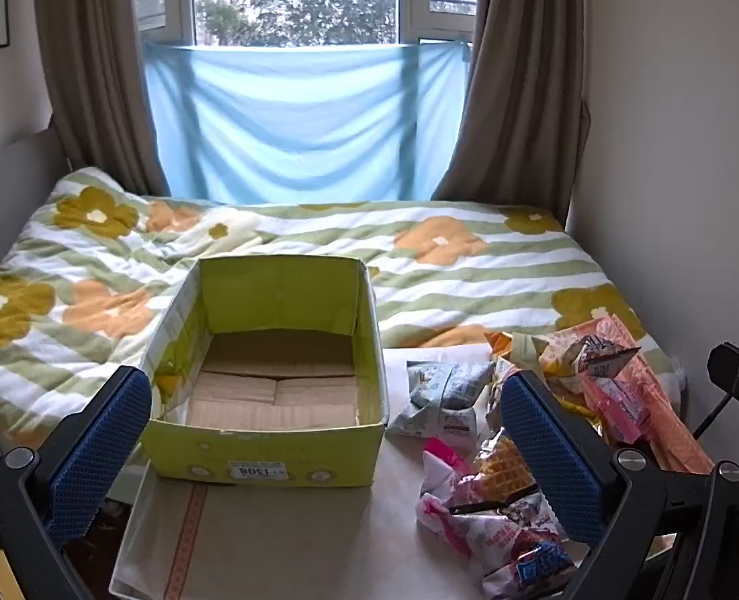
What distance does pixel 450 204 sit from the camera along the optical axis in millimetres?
1471

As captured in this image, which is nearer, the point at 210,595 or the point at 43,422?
the point at 210,595

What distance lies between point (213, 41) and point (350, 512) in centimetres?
166.7

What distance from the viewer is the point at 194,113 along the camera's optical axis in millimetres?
1460

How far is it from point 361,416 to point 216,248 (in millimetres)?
883

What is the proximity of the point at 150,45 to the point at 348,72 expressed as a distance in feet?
2.728

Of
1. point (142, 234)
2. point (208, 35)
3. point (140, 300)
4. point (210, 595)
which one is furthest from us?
point (208, 35)

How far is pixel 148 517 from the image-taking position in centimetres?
35.5

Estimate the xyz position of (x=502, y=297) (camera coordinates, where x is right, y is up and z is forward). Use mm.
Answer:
(346, 1, 1037)

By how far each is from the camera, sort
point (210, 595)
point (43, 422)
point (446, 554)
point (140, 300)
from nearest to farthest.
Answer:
1. point (210, 595)
2. point (446, 554)
3. point (43, 422)
4. point (140, 300)

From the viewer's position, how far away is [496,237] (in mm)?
1297

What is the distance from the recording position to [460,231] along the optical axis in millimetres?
1311

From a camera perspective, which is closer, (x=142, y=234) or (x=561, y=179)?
(x=142, y=234)

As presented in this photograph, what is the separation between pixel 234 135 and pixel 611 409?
1.609m

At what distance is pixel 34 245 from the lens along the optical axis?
912mm

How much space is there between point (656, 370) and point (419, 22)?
145.2 centimetres

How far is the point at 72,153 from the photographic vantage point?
126.8 cm

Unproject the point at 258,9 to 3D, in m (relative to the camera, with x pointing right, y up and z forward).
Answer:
(-0.411, 1.130, 1.281)

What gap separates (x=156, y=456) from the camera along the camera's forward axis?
366 millimetres

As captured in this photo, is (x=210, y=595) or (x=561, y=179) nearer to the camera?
(x=210, y=595)

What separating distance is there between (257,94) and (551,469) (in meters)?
1.678

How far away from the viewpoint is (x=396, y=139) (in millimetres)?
1613

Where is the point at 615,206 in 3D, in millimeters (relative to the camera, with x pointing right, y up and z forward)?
(853, 292, 1217)
